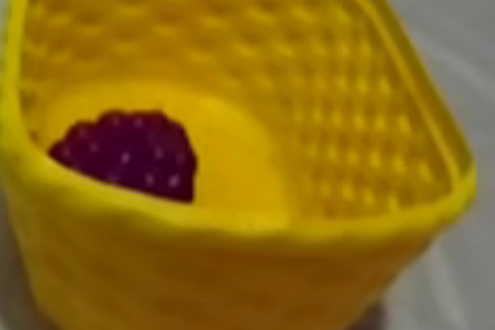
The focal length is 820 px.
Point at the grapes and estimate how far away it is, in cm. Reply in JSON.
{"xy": [128, 153], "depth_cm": 35.1}
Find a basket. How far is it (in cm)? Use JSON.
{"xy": [201, 293], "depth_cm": 27.2}
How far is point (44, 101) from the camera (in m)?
0.415
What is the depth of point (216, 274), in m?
0.264
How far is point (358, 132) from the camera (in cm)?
38.0
